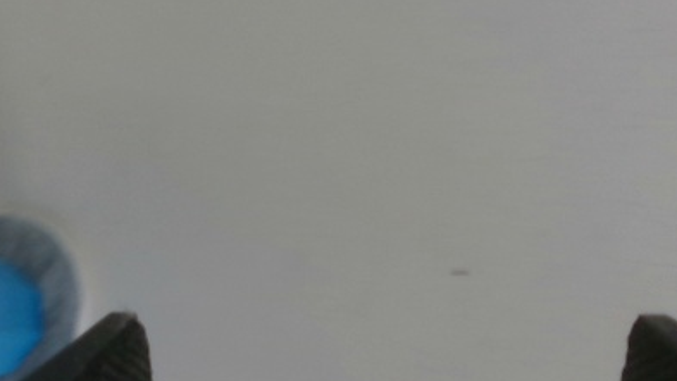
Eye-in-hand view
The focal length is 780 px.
Depth estimate for the point at (228, 49), please.

Roughly 37.9 centimetres.

Distance from camera: which is greater, the point at (147, 356) or the mat near (35, 254)?

The mat near (35, 254) is more distant.

camera to the point at (546, 328) distance pls

That's 33.5 centimetres.

How long would a straight line from the point at (674, 283) to the mat near (35, 254) be?

It comes to 29.0 centimetres.

Checking: how far is the point at (326, 112) from my camera right now?

The point at (326, 112) sits about 36.8 centimetres away.

Figure out whether the point at (674, 283) or the point at (28, 169) is nearer the camera.

Should be the point at (674, 283).

